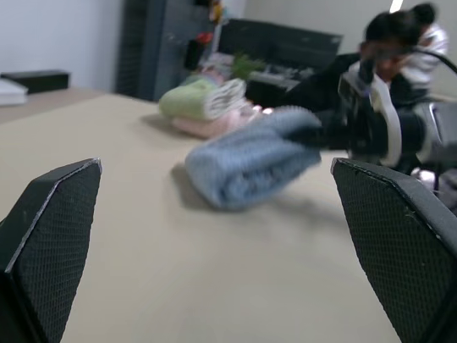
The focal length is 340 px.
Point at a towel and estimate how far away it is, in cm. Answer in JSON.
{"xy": [243, 167], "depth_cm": 35.1}
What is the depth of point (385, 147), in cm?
31.3
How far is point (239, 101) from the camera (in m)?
0.629
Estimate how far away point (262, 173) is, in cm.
35.9
